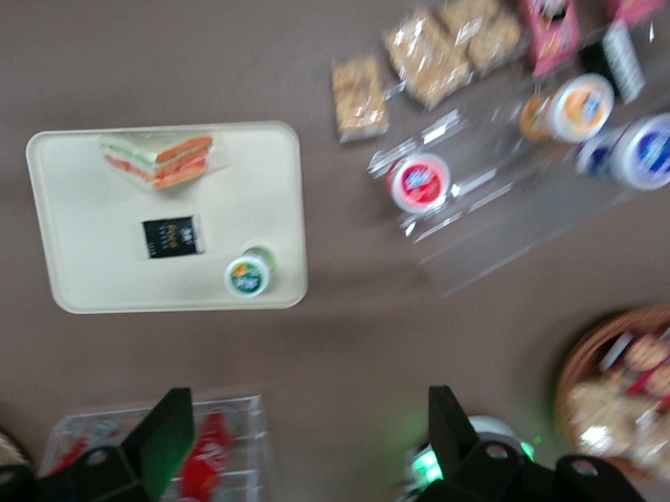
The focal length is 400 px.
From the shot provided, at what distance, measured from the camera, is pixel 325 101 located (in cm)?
55.5

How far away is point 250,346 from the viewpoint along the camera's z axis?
0.629 m

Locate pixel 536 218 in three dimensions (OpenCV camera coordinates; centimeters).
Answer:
(29.0, -5.0, 59.2)

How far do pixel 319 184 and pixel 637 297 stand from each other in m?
0.520

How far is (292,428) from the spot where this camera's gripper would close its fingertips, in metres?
0.563

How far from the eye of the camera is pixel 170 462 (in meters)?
0.119

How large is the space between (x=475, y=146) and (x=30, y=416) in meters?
0.812

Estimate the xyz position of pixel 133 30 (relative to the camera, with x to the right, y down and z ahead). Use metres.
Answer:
(-0.275, -0.295, 0.532)

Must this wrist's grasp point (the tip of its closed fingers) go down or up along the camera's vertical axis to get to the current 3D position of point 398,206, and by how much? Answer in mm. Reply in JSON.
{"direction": "up", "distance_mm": 119}

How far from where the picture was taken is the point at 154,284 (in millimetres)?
605

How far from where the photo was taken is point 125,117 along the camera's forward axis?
1.820 feet

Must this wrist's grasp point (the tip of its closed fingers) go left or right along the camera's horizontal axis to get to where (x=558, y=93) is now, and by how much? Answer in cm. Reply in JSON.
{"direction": "right", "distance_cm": 23.1}

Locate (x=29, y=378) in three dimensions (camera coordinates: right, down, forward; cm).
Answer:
(-49.2, 20.1, 63.4)

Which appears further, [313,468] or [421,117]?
[313,468]

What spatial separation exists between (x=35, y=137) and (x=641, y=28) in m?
0.842

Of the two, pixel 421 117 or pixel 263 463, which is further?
pixel 263 463

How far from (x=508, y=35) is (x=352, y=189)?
27.3 centimetres

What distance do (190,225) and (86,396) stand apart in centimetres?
34.6

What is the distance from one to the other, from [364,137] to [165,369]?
1.545 ft

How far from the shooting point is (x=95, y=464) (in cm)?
9.3

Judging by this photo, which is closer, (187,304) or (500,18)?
(500,18)

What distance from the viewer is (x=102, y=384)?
2.094 feet

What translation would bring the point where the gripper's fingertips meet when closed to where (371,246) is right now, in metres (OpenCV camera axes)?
(0.056, -0.061, 0.445)

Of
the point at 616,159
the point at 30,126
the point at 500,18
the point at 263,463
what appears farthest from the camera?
the point at 263,463

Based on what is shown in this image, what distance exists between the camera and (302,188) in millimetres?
579

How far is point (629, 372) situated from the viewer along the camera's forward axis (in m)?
0.571

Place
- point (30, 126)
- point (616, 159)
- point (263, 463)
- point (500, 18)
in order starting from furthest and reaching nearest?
1. point (263, 463)
2. point (30, 126)
3. point (500, 18)
4. point (616, 159)
